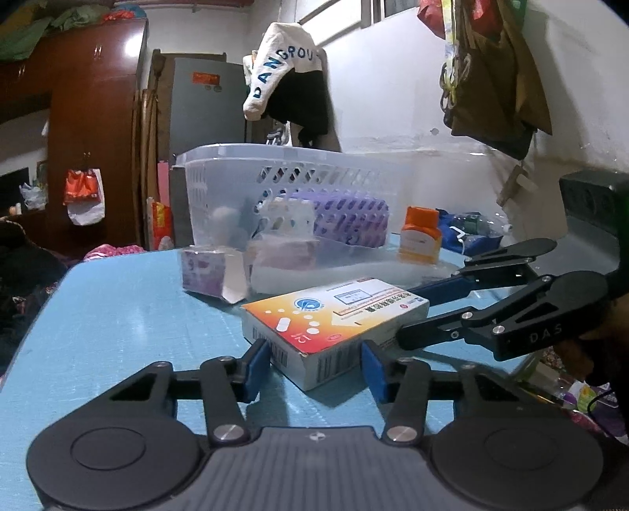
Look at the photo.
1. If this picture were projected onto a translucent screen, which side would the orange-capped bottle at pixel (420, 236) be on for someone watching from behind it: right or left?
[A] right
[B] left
[B] left
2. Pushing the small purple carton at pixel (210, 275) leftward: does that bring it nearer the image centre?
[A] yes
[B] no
[B] no
